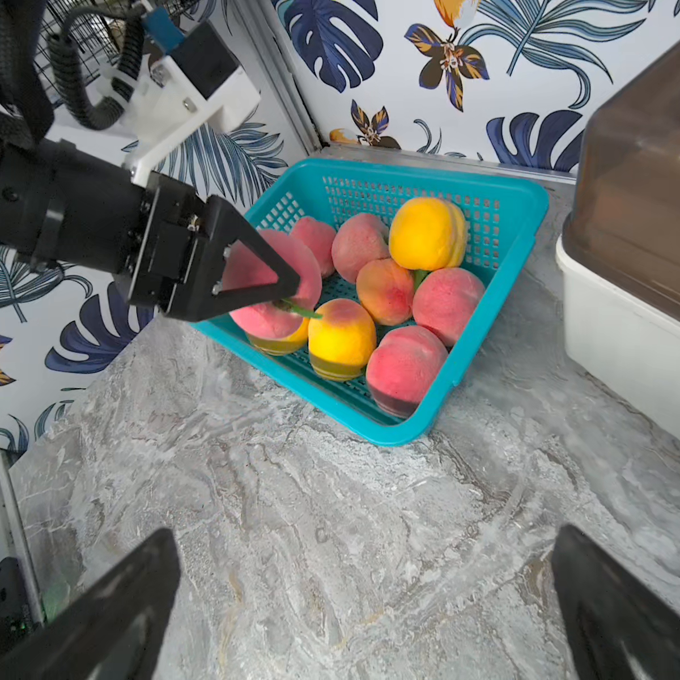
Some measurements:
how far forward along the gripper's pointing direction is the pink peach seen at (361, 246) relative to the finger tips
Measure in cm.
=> around 37.3 centimeters
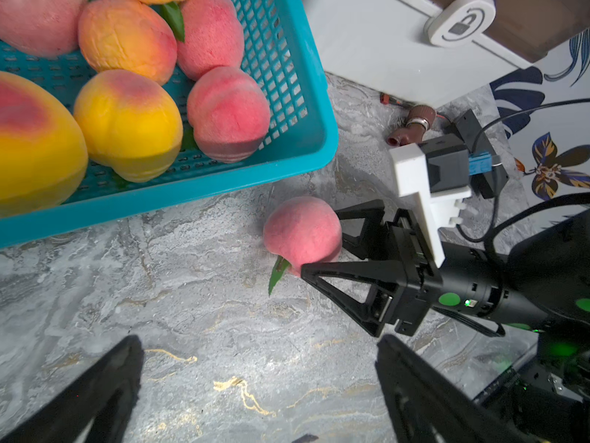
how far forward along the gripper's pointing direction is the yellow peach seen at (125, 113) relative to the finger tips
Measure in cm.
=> around 12.4 centimeters
